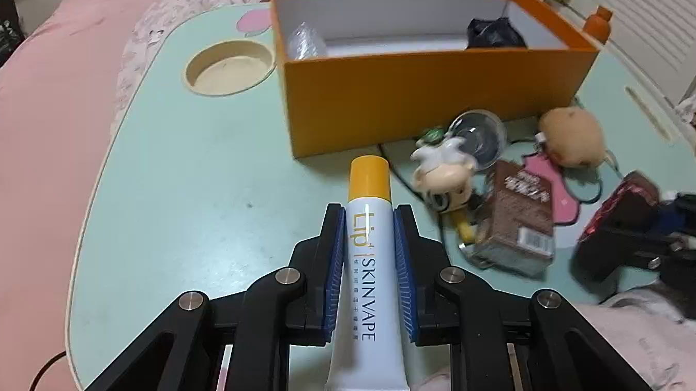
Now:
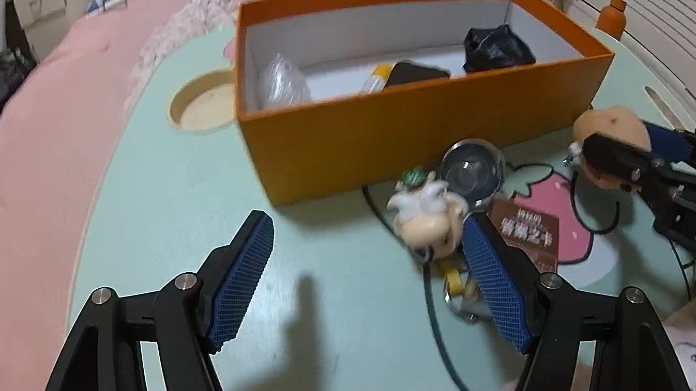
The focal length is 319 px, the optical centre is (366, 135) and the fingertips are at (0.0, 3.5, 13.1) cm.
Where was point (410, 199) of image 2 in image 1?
[433, 151]
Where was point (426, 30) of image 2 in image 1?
[428, 18]
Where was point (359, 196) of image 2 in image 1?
[375, 152]
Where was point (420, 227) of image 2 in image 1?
[441, 175]
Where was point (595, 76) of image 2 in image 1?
[581, 67]
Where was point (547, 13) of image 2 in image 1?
[540, 11]
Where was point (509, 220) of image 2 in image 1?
[512, 178]
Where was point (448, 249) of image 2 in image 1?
[462, 199]
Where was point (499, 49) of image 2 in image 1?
[499, 36]
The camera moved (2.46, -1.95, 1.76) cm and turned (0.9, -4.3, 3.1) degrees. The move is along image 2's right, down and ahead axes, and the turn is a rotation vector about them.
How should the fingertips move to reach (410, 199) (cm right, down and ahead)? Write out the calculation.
Match in image 1: (433, 151)
Lens distortion: small
Corrected for the turn = (433, 151) rotated by (-0.9, 4.3, -3.1) degrees = (459, 152)
Shift in x = 459 − 410 = 49 px
Pixels from centre = 459 − 366 = 93 px
Depth = (focal length × move right − pixels from centre × move ahead) / shift = (319 × 2.46 − 93 × 1.76) / 49 = (784.74 − 163.68) / 49 = 621.06 / 49 = 12.7 cm
Right of the camera = (x − centre x) × depth / focal length = (410 − 366) × 12.7 / 319 = 1.8 cm
Down from the camera = (y − centre y) × depth / focal length = (199 − 135) × 12.7 / 319 = 2.5 cm
Offset = (right, down, depth) − fingertips = (1.8, 2.5, 12.7) − (0.0, 3.5, 13.1) = (1.8, -1.0, -0.4) cm
Between the fingers? yes
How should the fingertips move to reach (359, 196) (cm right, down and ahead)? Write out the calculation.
Match in image 1: (375, 152)
Lens distortion: small
Corrected for the turn = (375, 152) rotated by (-0.9, 4.3, -3.1) degrees = (400, 156)
Shift in x = 400 − 359 = 41 px
Pixels from centre = 400 − 366 = 34 px
Depth = (focal length × move right − pixels from centre × move ahead) / shift = (319 × 2.46 − 34 × 1.76) / 41 = (784.74 − 59.84) / 41 = 724.9 / 41 = 17.7 cm
Right of the camera = (x − centre x) × depth / focal length = (359 − 366) × 17.7 / 319 = -0.4 cm
Down from the camera = (y − centre y) × depth / focal length = (196 − 135) × 17.7 / 319 = 3.4 cm
Offset = (right, down, depth) − fingertips = (-0.4, 3.4, 17.7) − (0.0, 3.5, 13.1) = (-0.4, -0.1, 4.6) cm
Between the fingers? no
